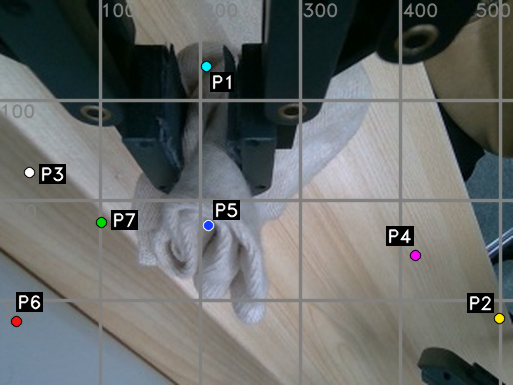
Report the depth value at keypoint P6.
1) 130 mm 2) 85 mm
1) 130 mm
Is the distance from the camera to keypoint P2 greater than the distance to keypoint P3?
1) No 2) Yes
2) Yes
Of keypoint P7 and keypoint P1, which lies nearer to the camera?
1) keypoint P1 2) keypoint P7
1) keypoint P1
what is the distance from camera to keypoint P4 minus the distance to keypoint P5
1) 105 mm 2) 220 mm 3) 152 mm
3) 152 mm
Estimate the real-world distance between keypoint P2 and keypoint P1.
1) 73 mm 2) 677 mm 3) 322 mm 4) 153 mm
3) 322 mm
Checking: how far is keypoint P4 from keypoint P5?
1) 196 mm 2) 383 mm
1) 196 mm
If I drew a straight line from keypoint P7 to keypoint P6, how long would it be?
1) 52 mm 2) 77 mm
1) 52 mm
